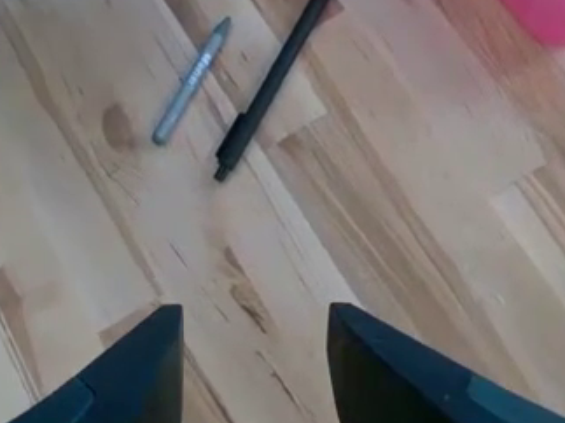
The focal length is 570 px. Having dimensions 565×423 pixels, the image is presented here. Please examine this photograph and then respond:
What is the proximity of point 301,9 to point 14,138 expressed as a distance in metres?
0.192

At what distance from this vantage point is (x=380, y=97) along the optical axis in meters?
0.338

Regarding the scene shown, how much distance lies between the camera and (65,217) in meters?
0.319

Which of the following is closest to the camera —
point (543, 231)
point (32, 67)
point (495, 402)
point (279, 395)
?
point (495, 402)

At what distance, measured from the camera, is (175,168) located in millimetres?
327

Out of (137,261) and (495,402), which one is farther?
(137,261)

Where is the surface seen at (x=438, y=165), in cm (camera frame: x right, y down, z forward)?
(8.4, -2.5, 32.8)

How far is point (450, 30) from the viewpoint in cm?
34.8

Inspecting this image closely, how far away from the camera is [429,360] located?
8.4 cm

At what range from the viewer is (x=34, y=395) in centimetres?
29.4

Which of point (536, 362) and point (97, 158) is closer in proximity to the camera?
point (536, 362)

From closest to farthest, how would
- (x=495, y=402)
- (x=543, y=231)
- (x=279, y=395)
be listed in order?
(x=495, y=402), (x=279, y=395), (x=543, y=231)

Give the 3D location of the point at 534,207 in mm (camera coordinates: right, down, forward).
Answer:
(133, -2, 322)

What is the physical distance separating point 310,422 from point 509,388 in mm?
102

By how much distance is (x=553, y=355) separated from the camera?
11.94 inches

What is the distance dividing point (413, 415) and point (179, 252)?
25.2cm

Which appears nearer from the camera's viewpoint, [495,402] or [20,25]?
[495,402]

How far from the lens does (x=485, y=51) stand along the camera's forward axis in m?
0.345

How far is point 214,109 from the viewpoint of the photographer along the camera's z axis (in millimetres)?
336

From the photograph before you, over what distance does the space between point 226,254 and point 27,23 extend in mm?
200

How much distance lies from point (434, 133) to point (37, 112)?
23.5cm

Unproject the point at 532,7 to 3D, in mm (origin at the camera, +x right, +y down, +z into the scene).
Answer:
(133, -110, 328)

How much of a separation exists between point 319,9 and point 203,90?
0.273 feet
